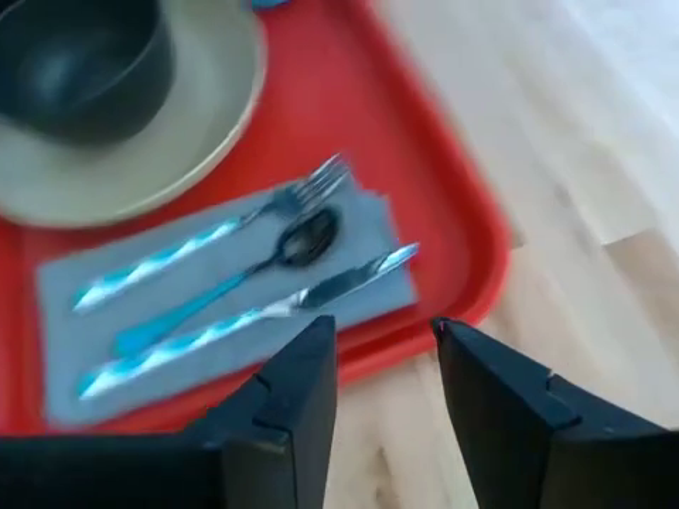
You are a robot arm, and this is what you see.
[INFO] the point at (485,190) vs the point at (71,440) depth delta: 264 mm
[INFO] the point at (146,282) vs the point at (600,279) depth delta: 46 mm
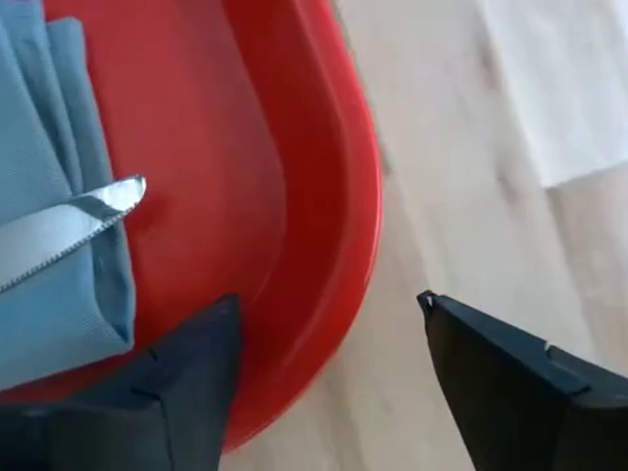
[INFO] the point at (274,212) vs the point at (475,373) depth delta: 34 mm
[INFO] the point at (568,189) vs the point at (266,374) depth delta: 35 mm
